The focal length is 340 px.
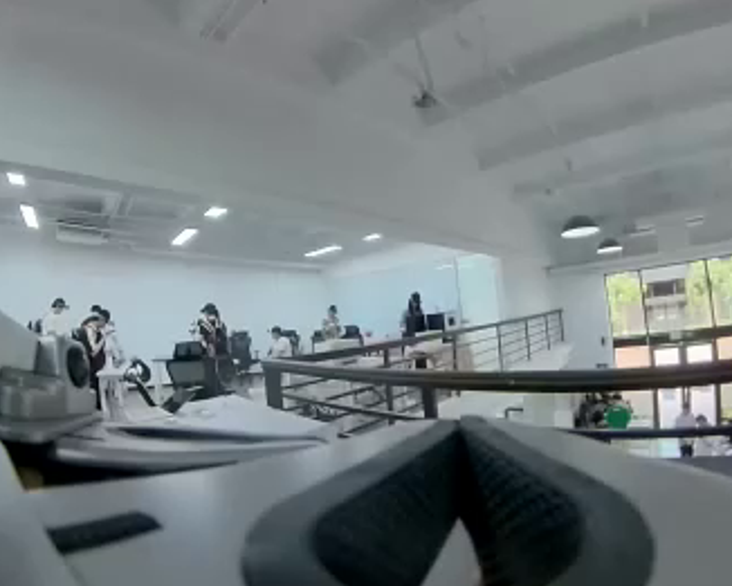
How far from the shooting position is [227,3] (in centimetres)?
202.5

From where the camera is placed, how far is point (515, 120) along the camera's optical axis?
3854mm

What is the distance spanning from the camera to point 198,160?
238.1 cm

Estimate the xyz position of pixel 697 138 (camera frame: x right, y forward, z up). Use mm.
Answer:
(4904, 3231, 2327)

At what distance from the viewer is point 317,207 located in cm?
313.0

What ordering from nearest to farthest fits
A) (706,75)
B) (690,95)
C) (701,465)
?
(701,465), (706,75), (690,95)

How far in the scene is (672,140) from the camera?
135.93 inches

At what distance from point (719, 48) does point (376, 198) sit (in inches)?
170.25

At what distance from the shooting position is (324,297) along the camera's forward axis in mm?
7268

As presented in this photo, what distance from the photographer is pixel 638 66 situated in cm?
246.1

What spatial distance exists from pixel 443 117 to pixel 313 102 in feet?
5.423

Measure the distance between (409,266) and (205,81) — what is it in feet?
15.291

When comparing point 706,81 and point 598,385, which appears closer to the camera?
point 598,385

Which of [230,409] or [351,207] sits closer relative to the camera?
[230,409]

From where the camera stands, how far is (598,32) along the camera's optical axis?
89.04 inches

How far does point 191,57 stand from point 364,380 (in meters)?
2.693

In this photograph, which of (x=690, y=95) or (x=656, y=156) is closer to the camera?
(x=690, y=95)

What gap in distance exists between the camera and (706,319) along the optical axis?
452.0 cm

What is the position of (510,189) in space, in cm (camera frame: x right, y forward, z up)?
(260.3, 564.2, 189.7)

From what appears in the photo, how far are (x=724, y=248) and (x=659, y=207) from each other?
1.562 m

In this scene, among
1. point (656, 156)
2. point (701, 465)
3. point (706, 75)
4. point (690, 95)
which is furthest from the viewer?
point (656, 156)

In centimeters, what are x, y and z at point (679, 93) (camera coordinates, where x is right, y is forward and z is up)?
(386.0, 267.0, 255.8)

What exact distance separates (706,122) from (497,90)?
3290mm
